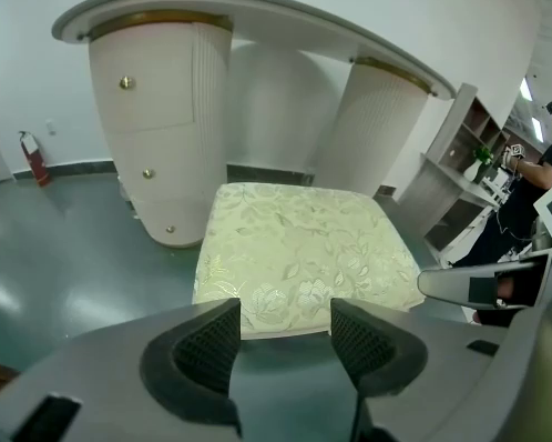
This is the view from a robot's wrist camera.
Input: depth of the spot at (150, 254)
Output: The spot at (150, 254) appears at a camera distance of 588 millimeters.
Input: depth of the spot at (233, 164)
Output: The spot at (233, 164) appears at a camera distance of 948 millimeters.
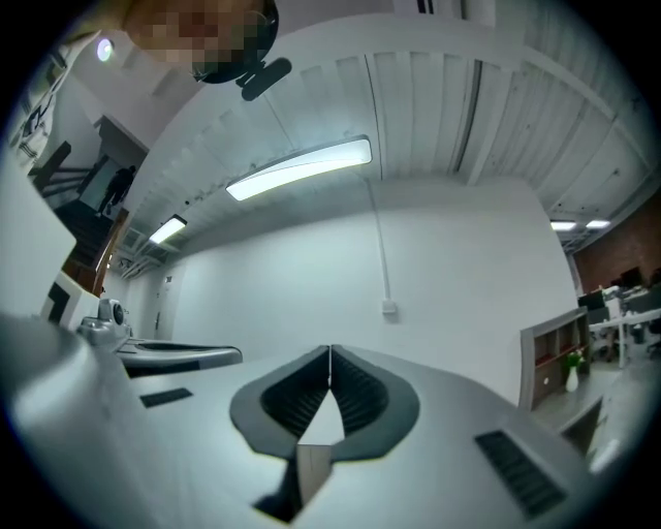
Input: depth of the spot at (454, 298)
Output: The spot at (454, 298) appears at a camera distance of 875 millimeters.
Input: depth of the spot at (216, 298)
Output: The spot at (216, 298) appears at a camera distance of 1524 millimeters.
